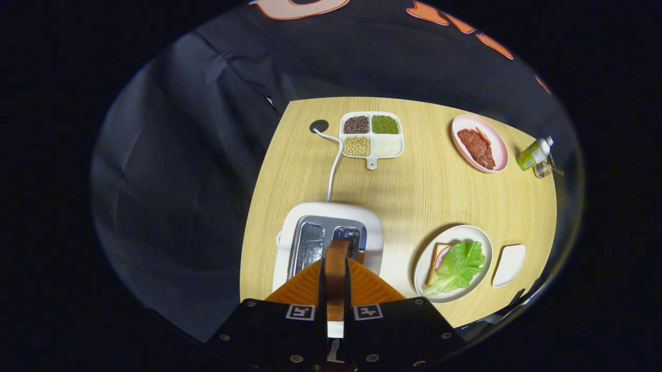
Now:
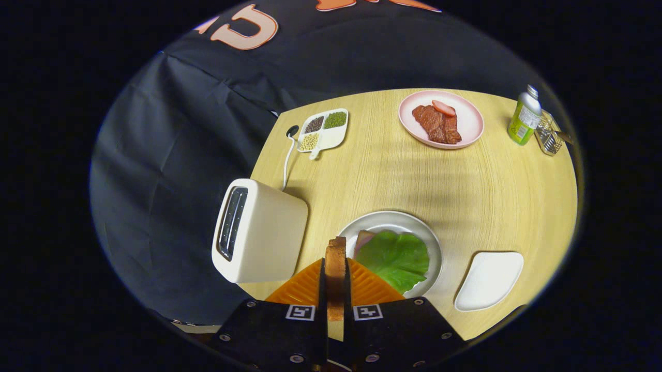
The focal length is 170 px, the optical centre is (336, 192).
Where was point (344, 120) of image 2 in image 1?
[397, 127]
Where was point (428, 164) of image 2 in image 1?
[475, 183]
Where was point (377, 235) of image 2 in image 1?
[454, 245]
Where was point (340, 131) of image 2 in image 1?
[397, 140]
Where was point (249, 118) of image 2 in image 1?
[240, 103]
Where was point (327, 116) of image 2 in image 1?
[372, 118]
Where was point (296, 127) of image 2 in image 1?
[322, 122]
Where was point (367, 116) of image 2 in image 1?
[417, 128]
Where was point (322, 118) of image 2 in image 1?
[366, 118]
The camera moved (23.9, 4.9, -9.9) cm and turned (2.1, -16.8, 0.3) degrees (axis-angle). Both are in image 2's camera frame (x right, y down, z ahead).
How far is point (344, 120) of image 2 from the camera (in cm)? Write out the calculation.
In image 1: (397, 127)
Lens distortion: too large to triangulate
Depth by eye ≈ 43.5 cm
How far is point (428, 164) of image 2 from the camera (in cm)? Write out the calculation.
In image 1: (475, 183)
Lens distortion: too large to triangulate
Depth by eye ≈ 30.4 cm
